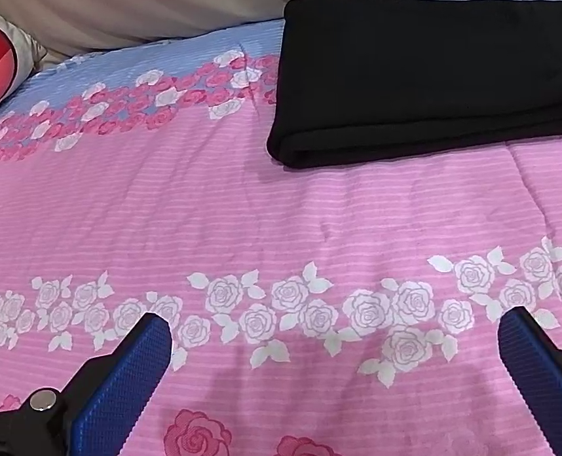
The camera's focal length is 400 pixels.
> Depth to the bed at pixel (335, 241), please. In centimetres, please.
Roughly 23.9 cm from the viewpoint.
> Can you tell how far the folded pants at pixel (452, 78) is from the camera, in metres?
It's roughly 0.260 m from the lens.
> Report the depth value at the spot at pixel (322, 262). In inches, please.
The spot at pixel (322, 262) sits about 9.1 in away.
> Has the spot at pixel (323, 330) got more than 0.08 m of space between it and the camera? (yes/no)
Yes
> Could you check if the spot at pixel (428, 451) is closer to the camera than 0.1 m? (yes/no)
No
